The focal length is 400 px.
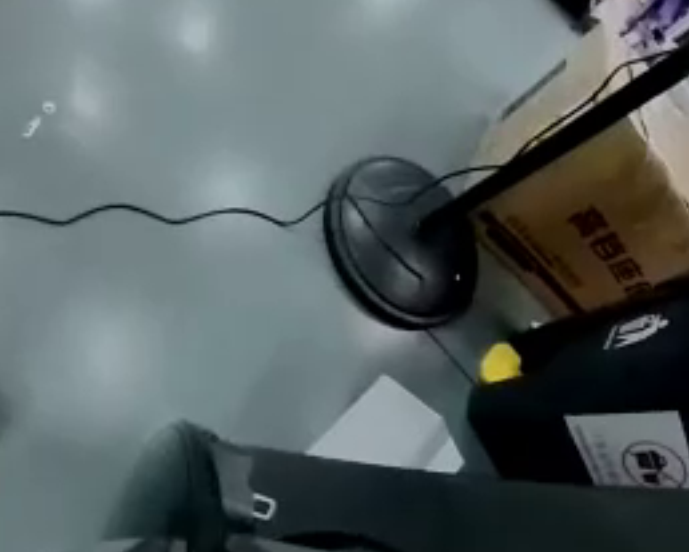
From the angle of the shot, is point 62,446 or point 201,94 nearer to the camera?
point 62,446

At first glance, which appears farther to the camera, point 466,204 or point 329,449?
point 466,204

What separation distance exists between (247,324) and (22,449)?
18.26 inches

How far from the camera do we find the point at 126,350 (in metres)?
0.610

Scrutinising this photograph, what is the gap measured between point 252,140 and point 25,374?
26.66 inches

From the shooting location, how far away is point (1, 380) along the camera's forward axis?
48.0 cm

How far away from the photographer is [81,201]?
25.57 inches

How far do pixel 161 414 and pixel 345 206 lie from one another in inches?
22.43

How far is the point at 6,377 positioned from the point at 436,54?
1.536 metres

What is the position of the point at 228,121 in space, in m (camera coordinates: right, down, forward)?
(-0.239, -0.352, 0.871)

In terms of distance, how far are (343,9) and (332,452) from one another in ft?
4.157

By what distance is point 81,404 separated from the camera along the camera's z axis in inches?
21.28

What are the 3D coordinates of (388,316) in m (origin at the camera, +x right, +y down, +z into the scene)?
(0.093, 0.083, 0.885)

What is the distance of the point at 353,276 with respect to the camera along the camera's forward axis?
2.810 feet

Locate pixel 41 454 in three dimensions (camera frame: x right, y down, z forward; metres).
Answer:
(-0.472, 0.285, 0.479)

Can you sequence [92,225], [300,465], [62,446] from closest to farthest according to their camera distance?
1. [300,465]
2. [62,446]
3. [92,225]

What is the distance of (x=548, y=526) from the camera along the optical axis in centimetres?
18.1

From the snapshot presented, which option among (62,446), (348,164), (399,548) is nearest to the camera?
(399,548)

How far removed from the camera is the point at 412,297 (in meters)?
0.905

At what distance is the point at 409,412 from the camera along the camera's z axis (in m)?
0.810

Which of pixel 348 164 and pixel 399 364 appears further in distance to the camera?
pixel 348 164

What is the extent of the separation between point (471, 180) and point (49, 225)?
40.87 inches

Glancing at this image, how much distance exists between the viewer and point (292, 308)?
0.800 m
